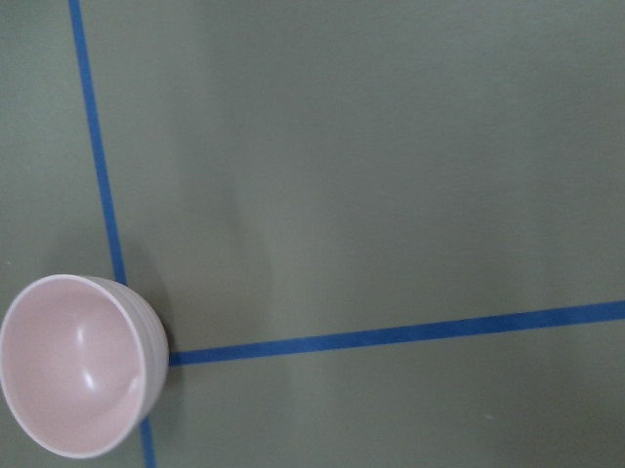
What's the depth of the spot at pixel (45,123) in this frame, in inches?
~14.1 in

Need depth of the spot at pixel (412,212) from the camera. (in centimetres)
~27.3 cm

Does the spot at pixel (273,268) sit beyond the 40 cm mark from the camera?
Nope

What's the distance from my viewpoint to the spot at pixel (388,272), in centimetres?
~27.9 cm

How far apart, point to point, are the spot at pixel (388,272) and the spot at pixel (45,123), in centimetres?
~29.4 cm

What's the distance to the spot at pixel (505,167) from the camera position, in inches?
~10.1 in

